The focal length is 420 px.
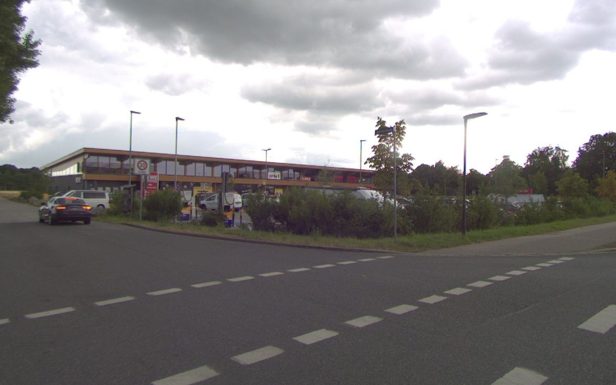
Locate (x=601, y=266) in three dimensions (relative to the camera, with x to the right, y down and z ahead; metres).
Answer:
(5.77, 1.40, 8.27)

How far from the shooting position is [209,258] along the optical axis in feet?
32.3

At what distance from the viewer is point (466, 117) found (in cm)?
1370

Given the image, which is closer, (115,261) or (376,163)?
(115,261)

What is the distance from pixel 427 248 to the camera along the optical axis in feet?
38.7

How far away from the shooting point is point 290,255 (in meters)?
10.5

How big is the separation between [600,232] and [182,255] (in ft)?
52.6

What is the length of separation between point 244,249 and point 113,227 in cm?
1001

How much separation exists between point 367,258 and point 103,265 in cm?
590

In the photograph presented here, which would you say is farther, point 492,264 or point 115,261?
point 115,261

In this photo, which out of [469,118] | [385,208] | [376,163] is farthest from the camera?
[376,163]

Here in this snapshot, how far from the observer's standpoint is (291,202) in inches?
805

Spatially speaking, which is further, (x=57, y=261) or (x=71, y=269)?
(x=57, y=261)

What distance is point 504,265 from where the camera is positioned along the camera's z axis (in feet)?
27.9

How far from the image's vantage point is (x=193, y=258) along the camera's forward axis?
31.8 feet

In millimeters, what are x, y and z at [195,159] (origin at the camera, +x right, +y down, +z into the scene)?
(-21403, -5947, 78735)

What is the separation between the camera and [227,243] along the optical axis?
1332 centimetres

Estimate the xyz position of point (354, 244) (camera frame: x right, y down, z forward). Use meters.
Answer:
(1.36, 1.48, 12.30)

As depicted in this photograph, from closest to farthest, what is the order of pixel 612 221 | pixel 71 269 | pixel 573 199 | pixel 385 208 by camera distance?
pixel 71 269 → pixel 385 208 → pixel 612 221 → pixel 573 199

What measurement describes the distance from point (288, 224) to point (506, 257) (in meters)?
12.5

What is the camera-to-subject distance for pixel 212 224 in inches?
797

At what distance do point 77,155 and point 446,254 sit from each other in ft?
233

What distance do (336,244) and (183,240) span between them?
5.15m
